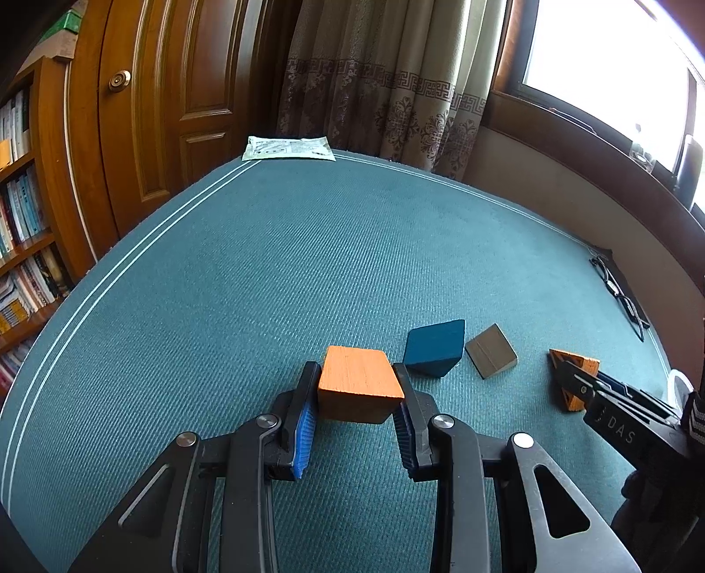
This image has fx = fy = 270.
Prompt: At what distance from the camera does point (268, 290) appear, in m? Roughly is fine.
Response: Around 0.18 meters.

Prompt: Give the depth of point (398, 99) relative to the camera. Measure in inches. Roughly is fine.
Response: Around 21 inches.

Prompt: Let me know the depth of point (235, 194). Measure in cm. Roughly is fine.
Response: Around 27 centimeters.

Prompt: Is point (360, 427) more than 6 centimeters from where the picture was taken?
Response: Yep.

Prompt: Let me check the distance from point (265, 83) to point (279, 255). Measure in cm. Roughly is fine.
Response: Around 89 centimeters.

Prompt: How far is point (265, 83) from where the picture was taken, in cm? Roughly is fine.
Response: Around 68 centimeters.

